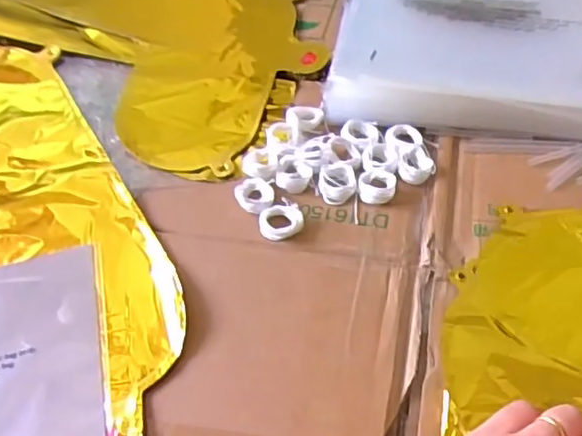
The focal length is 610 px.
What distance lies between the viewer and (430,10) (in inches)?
21.25

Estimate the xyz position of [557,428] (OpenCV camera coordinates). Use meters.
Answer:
(0.129, 0.101, 0.276)

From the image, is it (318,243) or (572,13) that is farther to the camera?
(572,13)

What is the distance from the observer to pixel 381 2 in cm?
55.5

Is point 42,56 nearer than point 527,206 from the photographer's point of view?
No

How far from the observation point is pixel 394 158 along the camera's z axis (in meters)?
0.460

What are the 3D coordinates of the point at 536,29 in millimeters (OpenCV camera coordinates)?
(205, -156, 510)

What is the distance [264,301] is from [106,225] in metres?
0.134

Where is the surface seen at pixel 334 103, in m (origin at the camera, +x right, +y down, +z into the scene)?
(0.035, -0.088, 0.487)

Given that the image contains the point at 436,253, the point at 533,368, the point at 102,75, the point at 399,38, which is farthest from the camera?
the point at 102,75

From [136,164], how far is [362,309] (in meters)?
0.217

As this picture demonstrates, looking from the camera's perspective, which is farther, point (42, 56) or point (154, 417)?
point (42, 56)

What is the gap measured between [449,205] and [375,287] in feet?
0.291

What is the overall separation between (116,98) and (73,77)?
0.052m

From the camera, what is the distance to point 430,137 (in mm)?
478

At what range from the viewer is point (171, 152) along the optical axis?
0.494 meters

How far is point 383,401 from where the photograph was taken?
1.134ft

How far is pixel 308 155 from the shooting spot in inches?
18.34

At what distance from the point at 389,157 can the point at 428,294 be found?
4.77 inches

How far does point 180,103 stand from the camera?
0.527 metres

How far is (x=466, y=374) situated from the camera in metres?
0.345

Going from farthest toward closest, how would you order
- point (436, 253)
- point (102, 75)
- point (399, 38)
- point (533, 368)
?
point (102, 75), point (399, 38), point (436, 253), point (533, 368)

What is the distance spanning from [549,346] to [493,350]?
0.111 ft
